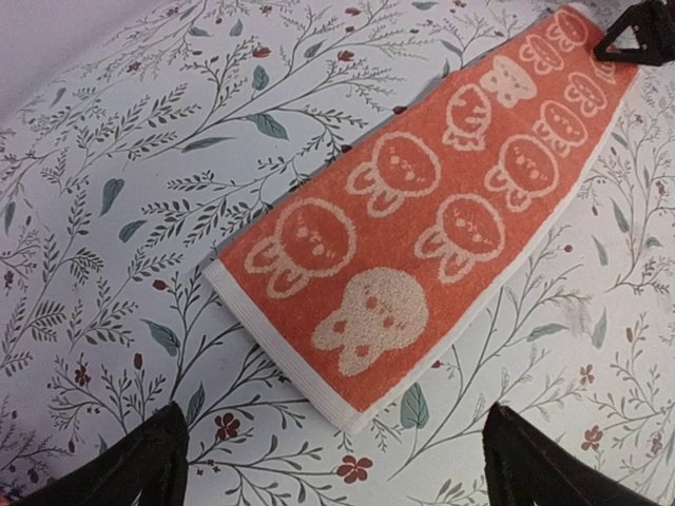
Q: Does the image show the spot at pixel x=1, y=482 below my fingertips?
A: Yes.
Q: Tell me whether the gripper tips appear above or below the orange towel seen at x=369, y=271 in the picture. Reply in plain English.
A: In the picture, the gripper tips are below the orange towel seen at x=369, y=271.
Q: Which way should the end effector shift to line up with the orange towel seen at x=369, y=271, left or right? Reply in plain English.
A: To reach the orange towel seen at x=369, y=271, the hand has to go right.
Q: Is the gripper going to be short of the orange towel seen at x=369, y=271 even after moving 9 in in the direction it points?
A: no
